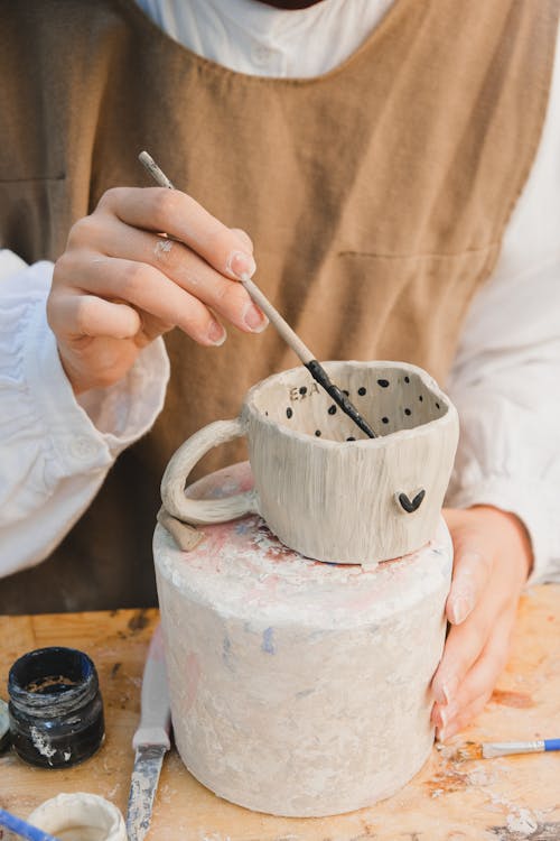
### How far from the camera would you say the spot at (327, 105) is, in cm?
77.1 centimeters

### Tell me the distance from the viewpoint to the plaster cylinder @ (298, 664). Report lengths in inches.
23.2 inches

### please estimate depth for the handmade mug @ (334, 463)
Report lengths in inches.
22.8 inches

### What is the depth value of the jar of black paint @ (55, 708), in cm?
62.2 centimeters

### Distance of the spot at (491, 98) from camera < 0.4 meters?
no

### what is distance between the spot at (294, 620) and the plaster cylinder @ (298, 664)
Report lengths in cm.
2.1 centimeters

